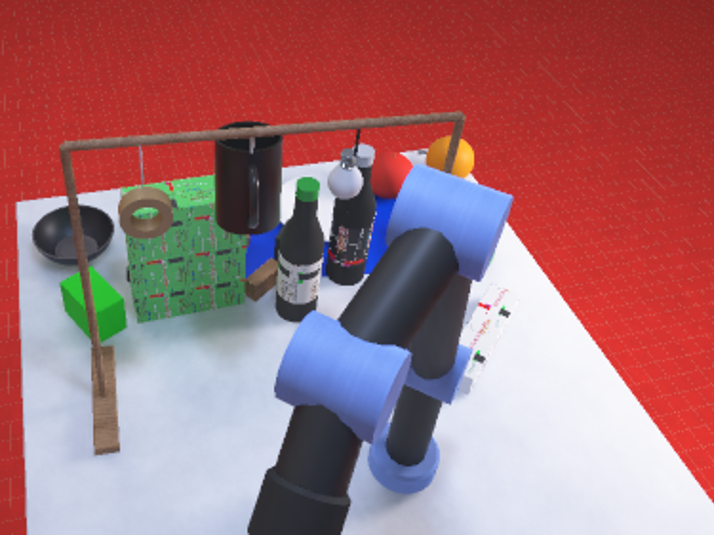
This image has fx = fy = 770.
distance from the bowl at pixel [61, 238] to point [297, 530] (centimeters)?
82.7

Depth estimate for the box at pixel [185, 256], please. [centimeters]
100.6

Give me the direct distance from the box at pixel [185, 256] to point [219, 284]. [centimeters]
8.2

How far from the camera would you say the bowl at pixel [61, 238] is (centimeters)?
115.5

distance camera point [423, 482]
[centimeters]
92.9

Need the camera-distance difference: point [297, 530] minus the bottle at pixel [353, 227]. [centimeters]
-61.2

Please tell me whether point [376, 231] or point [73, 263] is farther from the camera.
point [376, 231]

